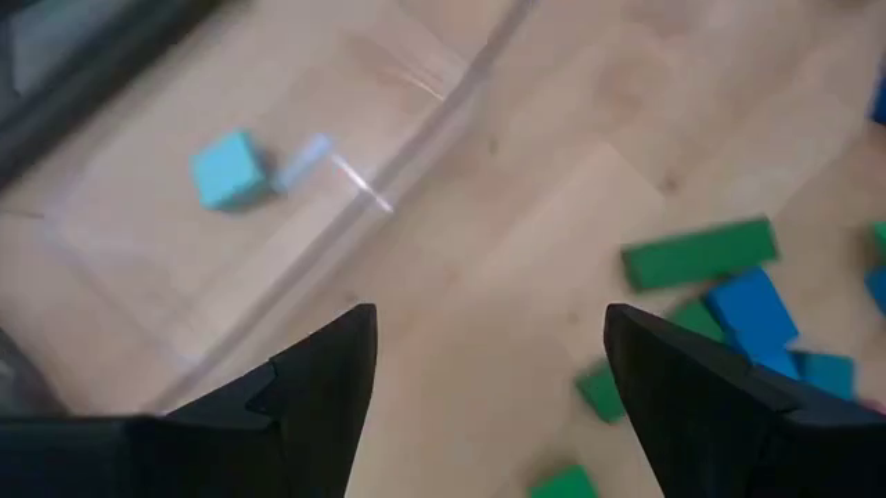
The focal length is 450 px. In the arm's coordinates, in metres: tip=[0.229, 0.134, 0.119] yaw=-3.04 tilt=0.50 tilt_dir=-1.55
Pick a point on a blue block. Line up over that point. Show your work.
Blue block: at (752, 307)
Spot straight below the gripper: (456, 327)
Error right in the image ≈ 0.144 m
Error up in the image ≈ 0.008 m
Image right, in the arm's axes = (cos(yaw), sin(yaw)) = (cos(-3.04), sin(-3.04)) = (-0.995, -0.101)
Image up, in the arm's axes = (-sin(yaw), cos(yaw)) = (0.101, -0.995)
Move = error right × image right + error up × image up = 0.144 × (-0.995, -0.101) + 0.008 × (0.101, -0.995) = (-0.142, -0.023) m
Target = tip + move = (0.229, 0.134) + (-0.142, -0.023) = (0.087, 0.111) m
Distance to move = √((-0.142)² + (-0.023)²) = 0.144 m
Lined up before moving (within 0.02 m)? 0.144 ≥ 0.02, so no
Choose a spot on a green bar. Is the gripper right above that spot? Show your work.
Green bar: at (697, 253)
Spot straight below the gripper: (456, 327)
Error right in the image ≈ 0.122 m
Error up in the image ≈ 0.036 m
Image right, in the arm's axes = (cos(yaw), sin(yaw)) = (cos(-3.04), sin(-3.04)) = (-0.995, -0.101)
Image up, in the arm's axes = (-sin(yaw), cos(yaw)) = (0.101, -0.995)
Move = error right × image right + error up × image up = 0.122 × (-0.995, -0.101) + 0.036 × (0.101, -0.995) = (-0.118, -0.048) m
Target = tip + move = (0.229, 0.134) + (-0.118, -0.048) = (0.111, 0.086) m
Distance to move = √((-0.118)² + (-0.048)²) = 0.127 m
Lined up (within 0.02 m)? 0.127 ≥ 0.02, so no
